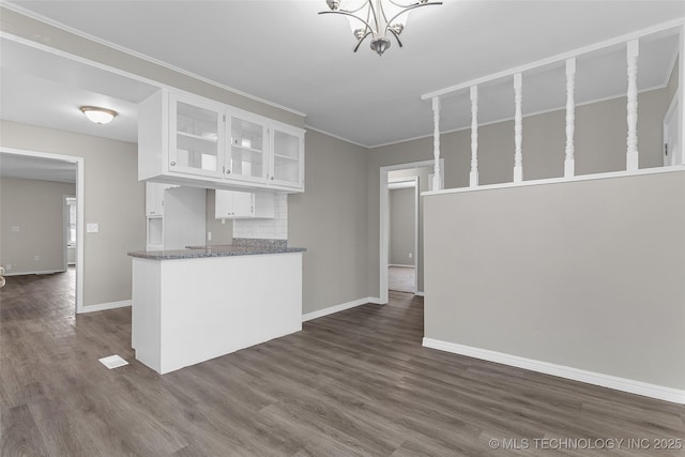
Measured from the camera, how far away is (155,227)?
18.1 ft

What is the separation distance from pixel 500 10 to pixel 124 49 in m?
2.71

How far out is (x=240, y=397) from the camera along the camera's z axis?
2408 mm

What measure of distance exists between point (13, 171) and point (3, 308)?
4291 millimetres

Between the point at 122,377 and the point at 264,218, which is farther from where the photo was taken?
the point at 264,218

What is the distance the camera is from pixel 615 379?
8.30 feet

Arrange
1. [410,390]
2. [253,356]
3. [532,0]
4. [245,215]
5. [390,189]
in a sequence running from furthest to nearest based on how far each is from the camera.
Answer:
1. [390,189]
2. [245,215]
3. [253,356]
4. [410,390]
5. [532,0]

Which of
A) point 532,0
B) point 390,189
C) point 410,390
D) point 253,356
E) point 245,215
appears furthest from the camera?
point 390,189

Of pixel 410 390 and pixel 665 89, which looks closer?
pixel 410 390

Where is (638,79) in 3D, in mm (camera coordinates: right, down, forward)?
(2765, -1390, 3172)

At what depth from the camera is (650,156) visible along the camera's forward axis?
11.0 ft

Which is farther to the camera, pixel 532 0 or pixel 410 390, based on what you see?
pixel 410 390

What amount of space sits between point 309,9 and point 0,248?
10.3 m

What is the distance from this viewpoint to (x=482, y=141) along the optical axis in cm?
447

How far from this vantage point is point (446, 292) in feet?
11.1

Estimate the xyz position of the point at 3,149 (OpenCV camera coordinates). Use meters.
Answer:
(-4.20, -0.98, 4.21)

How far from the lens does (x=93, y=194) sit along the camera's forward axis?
16.3 feet

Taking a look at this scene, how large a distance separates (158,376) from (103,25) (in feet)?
8.57

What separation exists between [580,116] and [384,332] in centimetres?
325

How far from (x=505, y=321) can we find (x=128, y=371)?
128 inches

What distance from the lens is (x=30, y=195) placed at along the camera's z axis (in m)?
8.65

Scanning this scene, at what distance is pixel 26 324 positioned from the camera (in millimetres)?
4141

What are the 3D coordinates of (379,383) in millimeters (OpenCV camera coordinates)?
(286, 1201, 2627)
